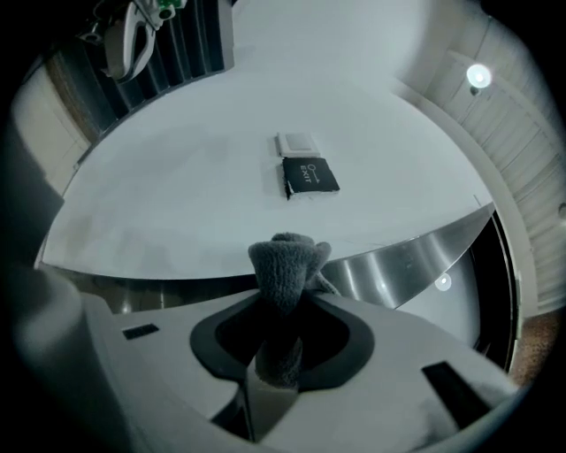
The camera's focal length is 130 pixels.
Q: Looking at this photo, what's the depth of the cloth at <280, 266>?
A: 81 millimeters
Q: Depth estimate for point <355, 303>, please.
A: 67 millimeters
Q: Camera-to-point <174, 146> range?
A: 250 millimeters
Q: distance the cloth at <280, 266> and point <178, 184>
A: 241 millimeters
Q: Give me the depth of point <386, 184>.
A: 230 millimeters
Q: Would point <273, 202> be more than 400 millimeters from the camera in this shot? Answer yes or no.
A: no
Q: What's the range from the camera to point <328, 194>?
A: 208 millimeters
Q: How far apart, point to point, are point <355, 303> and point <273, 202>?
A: 159 millimeters
